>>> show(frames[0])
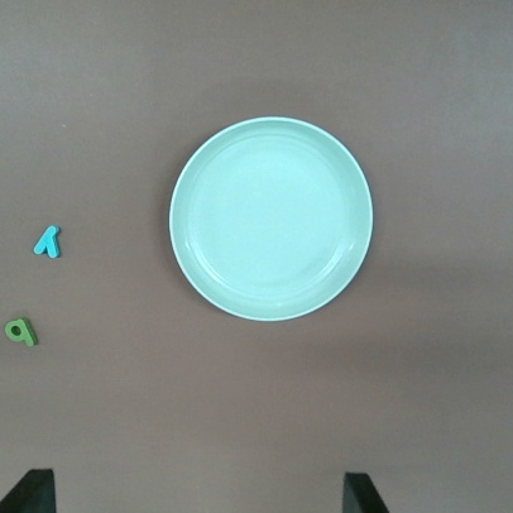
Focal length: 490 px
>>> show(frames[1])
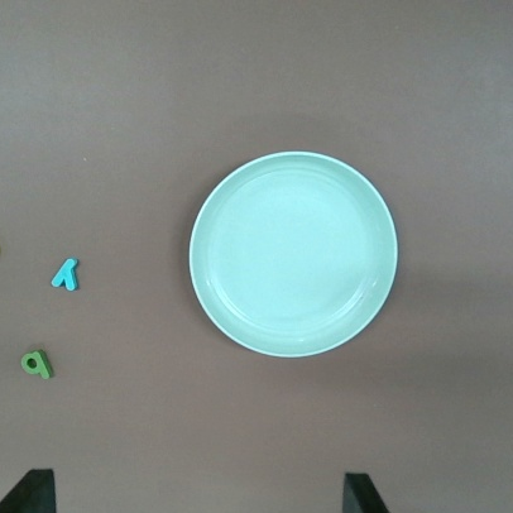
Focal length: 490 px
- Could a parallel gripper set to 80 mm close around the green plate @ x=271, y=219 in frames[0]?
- No.
